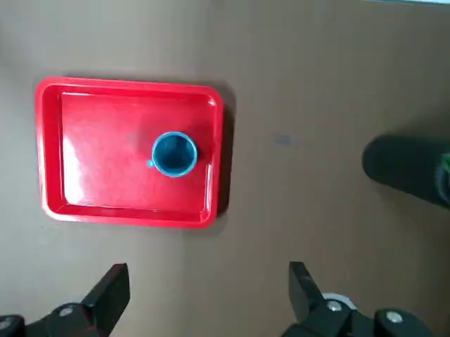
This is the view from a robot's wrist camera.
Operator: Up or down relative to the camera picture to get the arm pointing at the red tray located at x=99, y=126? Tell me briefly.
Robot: I'd say up.
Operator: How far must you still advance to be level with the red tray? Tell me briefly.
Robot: 37.0 cm or so.
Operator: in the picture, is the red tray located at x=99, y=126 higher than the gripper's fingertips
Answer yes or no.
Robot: Yes.
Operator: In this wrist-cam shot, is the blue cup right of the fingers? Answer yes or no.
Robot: No
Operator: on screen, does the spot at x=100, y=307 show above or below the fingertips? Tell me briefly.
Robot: The spot at x=100, y=307 appears below the fingertips in the photo.
